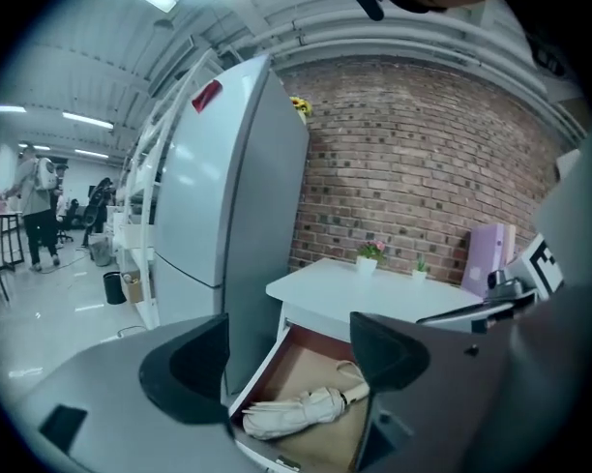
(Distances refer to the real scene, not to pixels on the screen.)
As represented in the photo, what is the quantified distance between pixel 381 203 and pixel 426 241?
33.1 cm

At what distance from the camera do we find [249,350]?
1.963 ft

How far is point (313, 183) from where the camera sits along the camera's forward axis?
90.8 cm

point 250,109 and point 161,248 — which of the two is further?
point 161,248

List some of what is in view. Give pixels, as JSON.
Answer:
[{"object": "umbrella", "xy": [296, 410]}]

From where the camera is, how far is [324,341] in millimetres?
349

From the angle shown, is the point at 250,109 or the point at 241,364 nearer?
the point at 250,109

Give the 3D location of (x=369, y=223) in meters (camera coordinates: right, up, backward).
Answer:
(0.414, 0.073, -0.782)

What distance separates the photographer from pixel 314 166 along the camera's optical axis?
90.7 cm

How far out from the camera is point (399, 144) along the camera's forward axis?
0.701 meters

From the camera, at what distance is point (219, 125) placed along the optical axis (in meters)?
0.380

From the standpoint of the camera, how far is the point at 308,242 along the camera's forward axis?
92.0cm

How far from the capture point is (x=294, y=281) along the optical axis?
0.409 m

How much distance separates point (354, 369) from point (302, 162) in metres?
0.971

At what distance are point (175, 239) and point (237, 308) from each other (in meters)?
0.352

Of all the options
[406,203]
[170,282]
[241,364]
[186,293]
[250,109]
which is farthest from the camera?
[406,203]

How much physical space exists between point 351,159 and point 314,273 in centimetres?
73.1

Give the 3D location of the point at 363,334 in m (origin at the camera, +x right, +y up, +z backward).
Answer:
(0.037, -0.054, -0.067)
